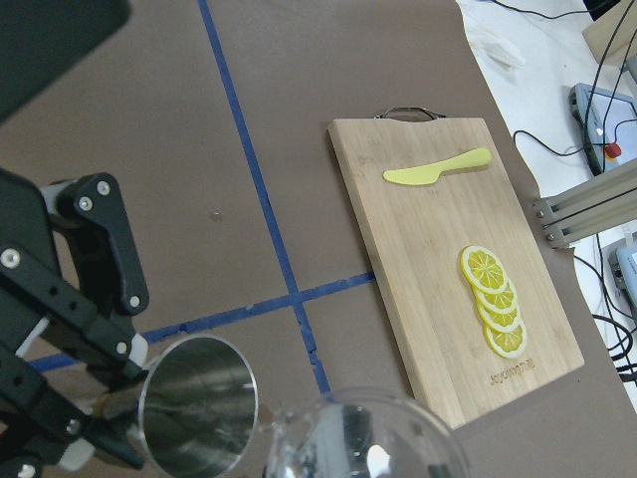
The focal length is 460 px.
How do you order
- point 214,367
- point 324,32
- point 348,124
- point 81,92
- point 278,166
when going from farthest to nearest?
1. point 324,32
2. point 348,124
3. point 278,166
4. point 81,92
5. point 214,367

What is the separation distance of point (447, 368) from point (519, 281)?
0.156 meters

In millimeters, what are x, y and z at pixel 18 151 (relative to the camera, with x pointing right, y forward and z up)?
(-234, 357, 67)

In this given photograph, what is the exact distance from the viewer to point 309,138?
19.28 inches

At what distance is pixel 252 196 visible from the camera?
1.428 feet

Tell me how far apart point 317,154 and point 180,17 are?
19.6cm

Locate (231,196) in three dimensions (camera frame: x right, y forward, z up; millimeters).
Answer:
(-82, 425, 38)

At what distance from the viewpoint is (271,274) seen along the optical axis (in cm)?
41.6

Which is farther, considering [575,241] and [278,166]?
[575,241]

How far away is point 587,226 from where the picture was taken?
553mm

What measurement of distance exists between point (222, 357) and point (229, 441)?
0.034 meters

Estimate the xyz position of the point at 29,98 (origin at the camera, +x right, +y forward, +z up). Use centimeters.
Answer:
(-5.5, 8.6, 2.6)

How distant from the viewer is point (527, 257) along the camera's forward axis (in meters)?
0.551

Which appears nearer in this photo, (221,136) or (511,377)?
(221,136)

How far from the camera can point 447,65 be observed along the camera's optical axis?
2.110ft

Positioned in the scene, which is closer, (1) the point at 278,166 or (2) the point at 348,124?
(1) the point at 278,166

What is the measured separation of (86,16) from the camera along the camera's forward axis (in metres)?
0.093

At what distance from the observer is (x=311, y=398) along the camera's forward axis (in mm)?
393

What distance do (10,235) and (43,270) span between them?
1.5 centimetres

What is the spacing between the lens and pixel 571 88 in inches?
38.89

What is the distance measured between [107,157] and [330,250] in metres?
0.216

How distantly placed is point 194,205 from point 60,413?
0.262 metres

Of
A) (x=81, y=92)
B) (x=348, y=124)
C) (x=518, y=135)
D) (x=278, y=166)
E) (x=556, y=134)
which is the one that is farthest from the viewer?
(x=556, y=134)
